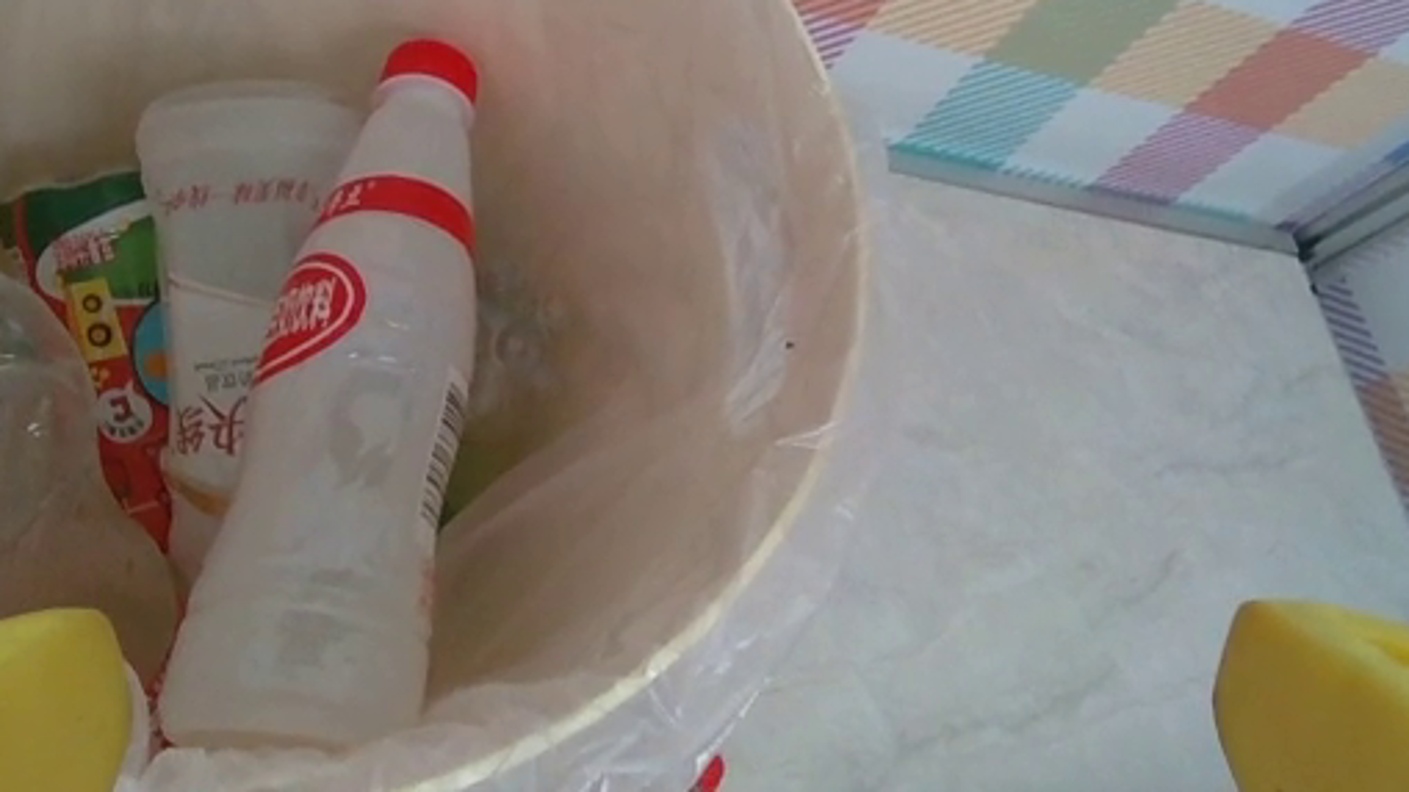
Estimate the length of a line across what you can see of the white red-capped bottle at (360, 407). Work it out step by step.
Real size: about 5.1 cm
Edge pixels: (255, 380), (459, 433)
Size in pixels = sqrt((459 - 255)^2 + (433 - 380)^2) = 211 px
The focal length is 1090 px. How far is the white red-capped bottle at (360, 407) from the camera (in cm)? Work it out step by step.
Distance = focal length * real size / size in pixels = 1090 * 5.1 / 211 = 26.3 cm
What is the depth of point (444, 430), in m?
0.28
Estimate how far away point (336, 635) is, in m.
0.23
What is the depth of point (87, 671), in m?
0.09
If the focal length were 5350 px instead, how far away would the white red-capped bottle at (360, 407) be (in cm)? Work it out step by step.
Distance = focal length * real size / size in pixels = 5350 * 5.1 / 211 = 129.3 cm
